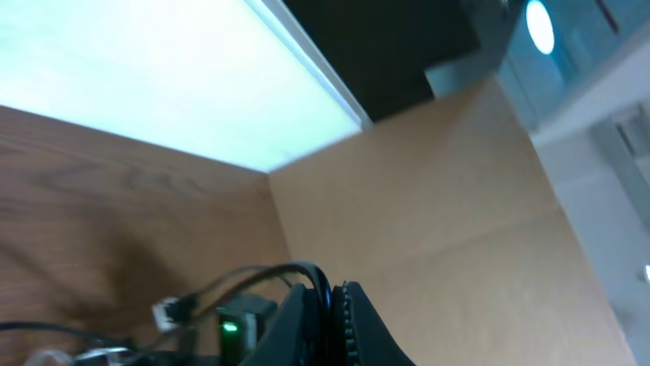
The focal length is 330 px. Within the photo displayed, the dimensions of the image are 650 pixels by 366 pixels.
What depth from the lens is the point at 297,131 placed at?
86.9 cm

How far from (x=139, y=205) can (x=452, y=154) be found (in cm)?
79.3

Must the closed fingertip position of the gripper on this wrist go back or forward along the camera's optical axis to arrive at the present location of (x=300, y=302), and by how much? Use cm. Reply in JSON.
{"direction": "back", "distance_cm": 1.7}

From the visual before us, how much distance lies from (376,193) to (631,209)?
275.4 centimetres

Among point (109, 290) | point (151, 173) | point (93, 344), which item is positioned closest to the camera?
point (93, 344)

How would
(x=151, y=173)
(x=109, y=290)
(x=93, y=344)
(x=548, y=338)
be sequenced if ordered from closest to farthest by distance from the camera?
(x=93, y=344) < (x=109, y=290) < (x=151, y=173) < (x=548, y=338)

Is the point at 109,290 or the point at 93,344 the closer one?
the point at 93,344

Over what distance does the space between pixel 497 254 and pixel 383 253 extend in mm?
311

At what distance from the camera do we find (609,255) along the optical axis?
2.61m

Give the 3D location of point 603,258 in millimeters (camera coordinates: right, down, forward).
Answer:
(2218, 603, 2619)

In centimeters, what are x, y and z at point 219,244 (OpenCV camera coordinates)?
(-24.9, 14.1, 76.4)

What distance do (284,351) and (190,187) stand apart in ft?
2.45

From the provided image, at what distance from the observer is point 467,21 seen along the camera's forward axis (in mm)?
763

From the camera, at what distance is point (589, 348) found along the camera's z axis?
81.9cm

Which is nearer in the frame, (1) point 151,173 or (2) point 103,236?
(2) point 103,236

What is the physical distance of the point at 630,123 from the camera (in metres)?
2.56

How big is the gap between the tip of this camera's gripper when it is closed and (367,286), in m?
0.94

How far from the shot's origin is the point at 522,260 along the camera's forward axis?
2.884 feet

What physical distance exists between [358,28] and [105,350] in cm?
66.5

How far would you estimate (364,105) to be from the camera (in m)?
0.98

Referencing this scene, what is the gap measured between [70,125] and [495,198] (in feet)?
3.17

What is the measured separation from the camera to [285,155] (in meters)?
1.01

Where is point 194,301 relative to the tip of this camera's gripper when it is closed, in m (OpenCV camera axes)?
(-0.172, 0.119, 0.331)

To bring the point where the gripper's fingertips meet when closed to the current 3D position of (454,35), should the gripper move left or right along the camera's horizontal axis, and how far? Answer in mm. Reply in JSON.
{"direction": "right", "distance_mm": 310}

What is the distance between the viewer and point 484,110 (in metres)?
0.93

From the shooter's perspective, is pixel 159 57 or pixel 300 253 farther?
pixel 300 253

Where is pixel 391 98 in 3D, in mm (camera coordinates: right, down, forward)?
(195, -260, 1004)
